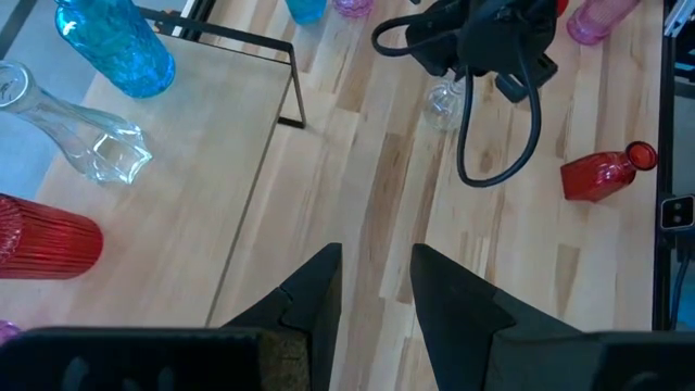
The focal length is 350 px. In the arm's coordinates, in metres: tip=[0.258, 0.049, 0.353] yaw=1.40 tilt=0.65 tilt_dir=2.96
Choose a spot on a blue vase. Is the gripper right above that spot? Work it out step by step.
Blue vase: at (102, 26)
Where the gripper would land: (356, 295)
Gap right in the image ≈ -0.208 m
Gap up in the image ≈ 0.200 m
Image right, in the arm's axes = (cos(yaw), sin(yaw)) = (cos(1.40), sin(1.40)) = (0.170, 0.985)
Image up, in the arm's axes = (-sin(yaw), cos(yaw)) = (-0.985, 0.170)
Move = gap right * image right + gap up * image up = -0.208 * (0.170, 0.985) + 0.200 * (-0.985, 0.170) = (-0.232, -0.171) m
Target = tip + move = (0.258, 0.049) + (-0.232, -0.171) = (0.026, -0.122) m
Distance to move = sqrt((-0.232)^2 + (-0.171)^2) = 0.288 m
Lined up (within 0.02 m)? 0.288 >= 0.02, so no
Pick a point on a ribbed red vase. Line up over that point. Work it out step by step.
Ribbed red vase: at (51, 239)
Where the gripper would land: (356, 295)
Gap right in the image ≈ -0.238 m
Gap up in the image ≈ 0.035 m
Image right, in the arm's axes = (cos(yaw), sin(yaw)) = (cos(1.40), sin(1.40)) = (0.170, 0.985)
Image up, in the arm's axes = (-sin(yaw), cos(yaw)) = (-0.985, 0.170)
Move = gap right * image right + gap up * image up = -0.238 * (0.170, 0.985) + 0.035 * (-0.985, 0.170) = (-0.075, -0.228) m
Target = tip + move = (0.258, 0.049) + (-0.075, -0.228) = (0.183, -0.179) m
Distance to move = sqrt((-0.075)^2 + (-0.228)^2) = 0.240 m
Already lined up (within 0.02 m)? 0.240 >= 0.02, so no
